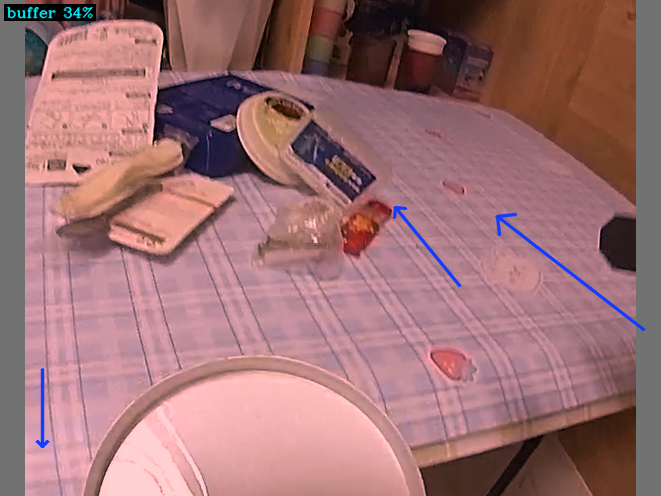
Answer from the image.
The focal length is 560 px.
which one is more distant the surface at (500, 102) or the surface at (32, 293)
surface at (500, 102)
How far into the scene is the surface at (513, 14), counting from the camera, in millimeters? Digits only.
931
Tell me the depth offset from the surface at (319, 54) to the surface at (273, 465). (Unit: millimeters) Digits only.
-712
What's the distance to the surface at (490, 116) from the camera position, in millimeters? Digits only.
890
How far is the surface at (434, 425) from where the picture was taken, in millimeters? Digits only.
297
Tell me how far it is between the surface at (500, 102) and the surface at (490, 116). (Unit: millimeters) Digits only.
130
